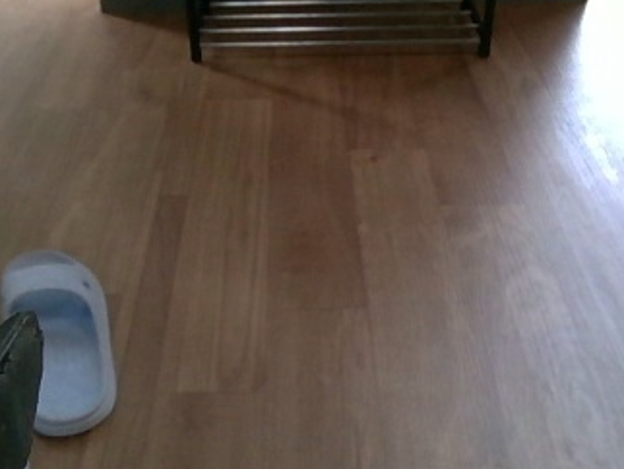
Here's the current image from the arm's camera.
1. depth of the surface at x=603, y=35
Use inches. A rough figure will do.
54 inches
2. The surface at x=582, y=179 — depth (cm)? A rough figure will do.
101 centimetres
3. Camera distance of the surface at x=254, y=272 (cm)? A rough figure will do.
87 centimetres
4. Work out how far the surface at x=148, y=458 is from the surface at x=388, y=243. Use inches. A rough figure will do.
15 inches
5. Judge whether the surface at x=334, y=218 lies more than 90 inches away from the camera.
No
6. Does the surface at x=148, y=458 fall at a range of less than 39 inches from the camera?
Yes
